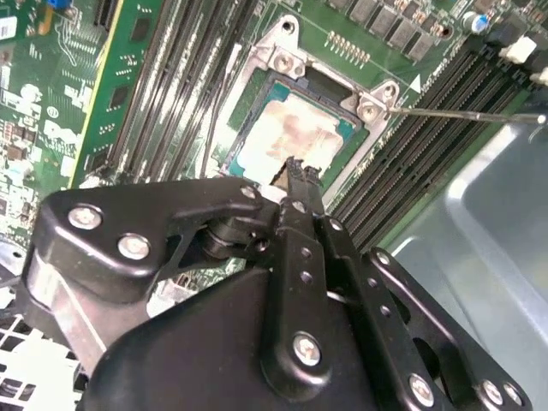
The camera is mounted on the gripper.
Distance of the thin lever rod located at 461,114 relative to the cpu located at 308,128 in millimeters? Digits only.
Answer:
66
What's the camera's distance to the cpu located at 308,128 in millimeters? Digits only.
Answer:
163
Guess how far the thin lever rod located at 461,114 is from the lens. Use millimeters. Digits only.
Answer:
120
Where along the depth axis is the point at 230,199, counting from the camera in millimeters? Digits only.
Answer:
104
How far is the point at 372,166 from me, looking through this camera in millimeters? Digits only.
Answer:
180
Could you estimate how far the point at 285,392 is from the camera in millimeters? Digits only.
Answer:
58
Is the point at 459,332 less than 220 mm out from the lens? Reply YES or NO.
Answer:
YES.
